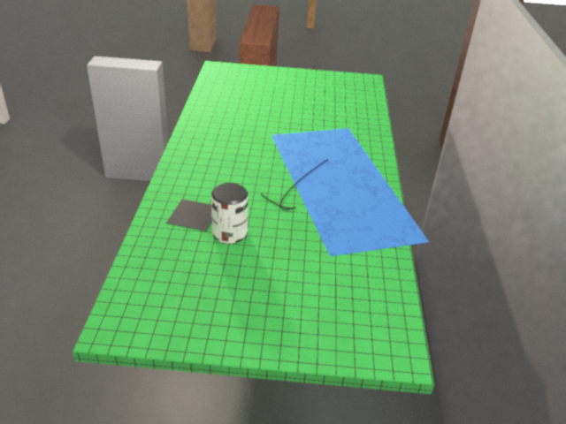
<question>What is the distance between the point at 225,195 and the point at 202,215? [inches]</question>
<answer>5.6 inches</answer>
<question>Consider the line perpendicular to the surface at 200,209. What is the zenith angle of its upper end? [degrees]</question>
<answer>0 deg</answer>
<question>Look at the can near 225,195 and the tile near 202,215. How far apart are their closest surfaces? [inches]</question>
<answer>0.6 inches</answer>
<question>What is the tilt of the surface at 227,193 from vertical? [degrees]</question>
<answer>90 deg</answer>
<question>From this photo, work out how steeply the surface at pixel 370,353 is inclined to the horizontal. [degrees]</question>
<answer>0 deg</answer>
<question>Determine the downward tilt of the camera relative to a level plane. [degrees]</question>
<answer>37 deg</answer>
